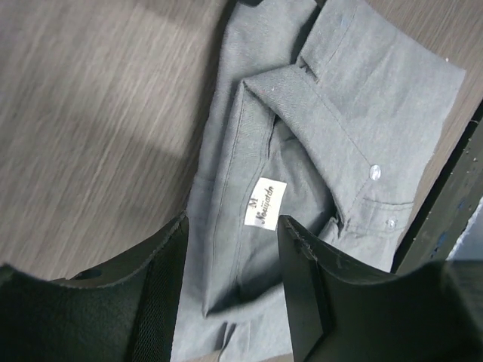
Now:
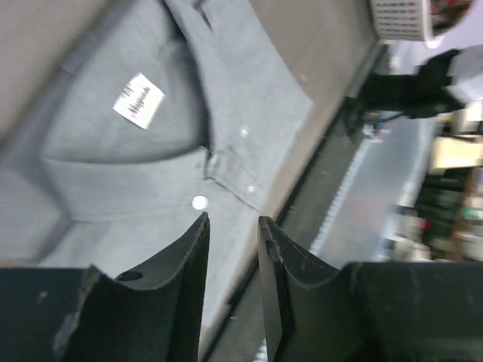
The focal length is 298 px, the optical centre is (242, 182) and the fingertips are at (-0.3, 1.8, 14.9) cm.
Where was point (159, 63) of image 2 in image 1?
[274, 156]
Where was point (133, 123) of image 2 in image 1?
[263, 228]
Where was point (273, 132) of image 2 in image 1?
[412, 145]
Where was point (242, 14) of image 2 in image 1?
[356, 29]
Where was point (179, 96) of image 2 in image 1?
[300, 176]
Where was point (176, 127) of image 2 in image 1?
[304, 210]
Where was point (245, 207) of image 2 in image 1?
[387, 241]
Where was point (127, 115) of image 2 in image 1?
[257, 224]
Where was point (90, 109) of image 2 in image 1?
[225, 242]
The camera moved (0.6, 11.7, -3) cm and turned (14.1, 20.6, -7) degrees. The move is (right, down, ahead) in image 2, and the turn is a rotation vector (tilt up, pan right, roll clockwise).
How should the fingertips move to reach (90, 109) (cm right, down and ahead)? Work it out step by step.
In image 1: (225, 242)
Lens distortion: small
Corrected for the turn = (225, 242) rotated by (-14.1, -20.6, 7) degrees = (89, 325)
Parallax in y = 325 - 109 = 216 px
Pixels from centre = 325 - 182 = 143 px
Depth = (focal length × move down - pixels from centre × move ahead) / parallax = (298 × 11.7 - 143 × (-3)) / 216 = (3486.6 - (-429)) / 216 = 3915.6 / 216 = 18.1 cm
Right of the camera ≈ -9.4 cm
Down from the camera ≈ -4.5 cm
Offset = (right, down, depth) - fingertips = (-9.4, -4.5, 18.1) - (-0.3, 1.8, 14.9) = (-9.1, -6.3, 3.2) cm
Between the fingers? no
